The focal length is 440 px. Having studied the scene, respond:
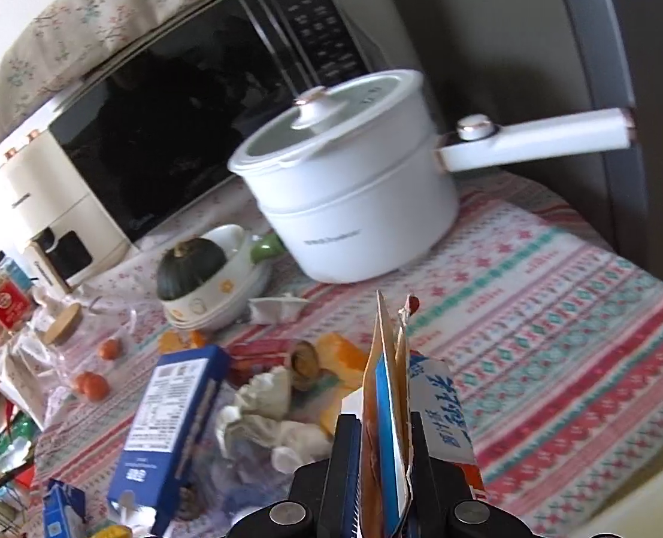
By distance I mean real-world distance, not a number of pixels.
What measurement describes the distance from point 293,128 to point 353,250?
6.80 inches

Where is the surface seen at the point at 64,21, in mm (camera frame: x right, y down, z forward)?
(-374, -344, 465)

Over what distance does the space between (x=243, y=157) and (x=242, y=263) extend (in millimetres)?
138

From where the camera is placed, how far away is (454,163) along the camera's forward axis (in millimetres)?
451

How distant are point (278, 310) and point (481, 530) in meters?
0.455

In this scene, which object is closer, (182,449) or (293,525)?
(293,525)

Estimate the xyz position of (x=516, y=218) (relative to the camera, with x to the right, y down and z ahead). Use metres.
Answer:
(0.205, -0.059, 0.470)

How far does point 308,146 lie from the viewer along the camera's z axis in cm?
39.9

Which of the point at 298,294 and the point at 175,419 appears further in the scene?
the point at 298,294

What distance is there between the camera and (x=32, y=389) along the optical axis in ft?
2.453

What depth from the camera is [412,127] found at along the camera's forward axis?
430mm

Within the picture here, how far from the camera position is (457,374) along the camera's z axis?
34.9 centimetres

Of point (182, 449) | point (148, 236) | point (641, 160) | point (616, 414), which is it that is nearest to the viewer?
point (616, 414)

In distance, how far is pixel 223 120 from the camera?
0.614 metres

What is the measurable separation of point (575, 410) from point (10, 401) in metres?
1.139

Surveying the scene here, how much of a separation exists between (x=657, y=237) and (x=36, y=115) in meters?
1.026

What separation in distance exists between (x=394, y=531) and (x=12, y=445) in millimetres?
1133

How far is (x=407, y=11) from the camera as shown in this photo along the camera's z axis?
751 mm

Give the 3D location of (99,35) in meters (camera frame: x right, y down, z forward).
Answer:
(-0.320, -0.319, 0.487)

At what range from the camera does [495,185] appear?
0.689 metres

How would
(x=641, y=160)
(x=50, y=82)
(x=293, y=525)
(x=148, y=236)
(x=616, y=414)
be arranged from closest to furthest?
(x=293, y=525)
(x=616, y=414)
(x=641, y=160)
(x=50, y=82)
(x=148, y=236)

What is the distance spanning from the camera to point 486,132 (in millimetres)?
423
